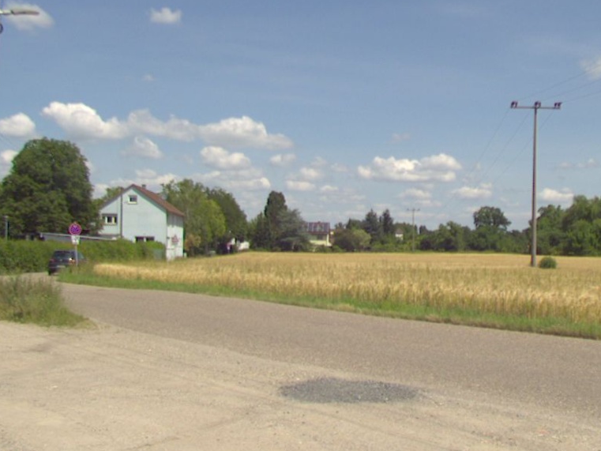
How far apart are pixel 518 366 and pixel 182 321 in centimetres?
744

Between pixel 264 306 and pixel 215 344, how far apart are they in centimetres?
641

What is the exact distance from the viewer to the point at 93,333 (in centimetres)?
1335

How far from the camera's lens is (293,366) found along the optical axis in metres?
9.43

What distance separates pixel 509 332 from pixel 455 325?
150cm

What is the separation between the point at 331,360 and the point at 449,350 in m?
1.67

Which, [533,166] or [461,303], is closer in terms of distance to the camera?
[461,303]

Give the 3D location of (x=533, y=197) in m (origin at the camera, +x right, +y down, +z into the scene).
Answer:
(17.90, -2.13, 59.32)

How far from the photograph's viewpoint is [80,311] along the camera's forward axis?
17.1 m

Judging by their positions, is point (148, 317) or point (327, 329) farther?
point (148, 317)

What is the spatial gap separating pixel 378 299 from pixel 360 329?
212 inches

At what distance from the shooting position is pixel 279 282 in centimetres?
2228

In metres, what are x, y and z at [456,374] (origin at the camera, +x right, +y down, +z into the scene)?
(1.74, 1.60, 8.57)

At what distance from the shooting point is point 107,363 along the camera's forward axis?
1014cm

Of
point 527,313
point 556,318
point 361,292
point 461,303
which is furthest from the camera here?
point 361,292

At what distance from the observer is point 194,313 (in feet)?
53.1

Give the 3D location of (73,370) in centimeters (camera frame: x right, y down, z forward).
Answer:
(-266, 166, 945)

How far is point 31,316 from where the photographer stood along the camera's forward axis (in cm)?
1516

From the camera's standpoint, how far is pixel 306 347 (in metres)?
11.0

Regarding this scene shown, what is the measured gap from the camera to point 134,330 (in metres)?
13.6

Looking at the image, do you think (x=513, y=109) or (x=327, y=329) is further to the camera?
(x=513, y=109)

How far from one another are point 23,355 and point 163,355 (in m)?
1.92

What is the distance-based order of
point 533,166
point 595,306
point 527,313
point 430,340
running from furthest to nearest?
point 533,166 > point 527,313 > point 595,306 > point 430,340
